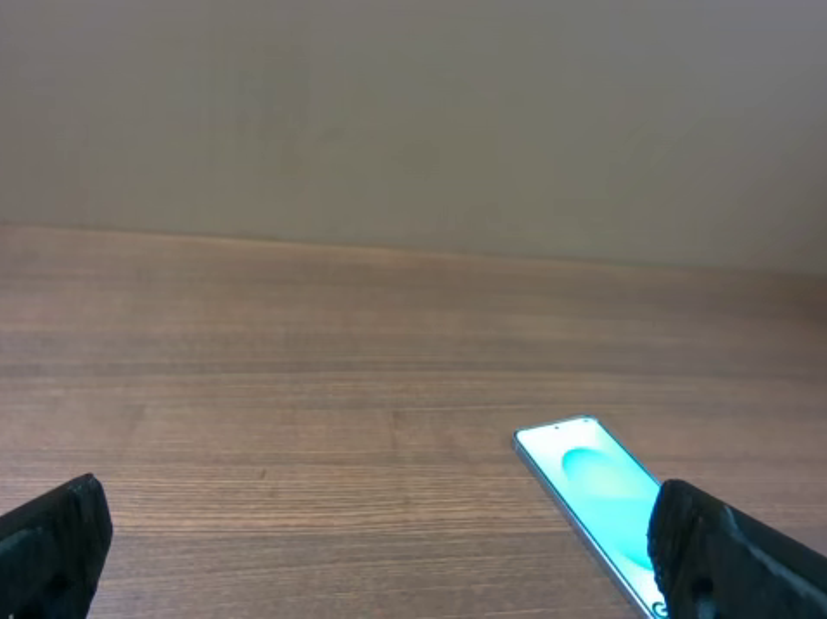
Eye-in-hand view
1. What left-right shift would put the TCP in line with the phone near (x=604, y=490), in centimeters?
Roughly 13.1 cm to the right for the phone near (x=604, y=490).
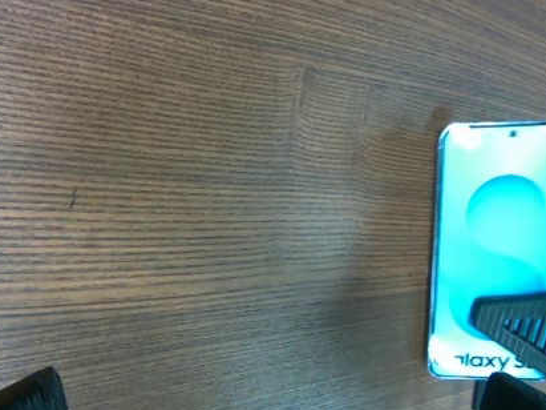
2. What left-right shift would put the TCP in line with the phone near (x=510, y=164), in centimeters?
Roughly 11.4 cm to the right for the phone near (x=510, y=164).
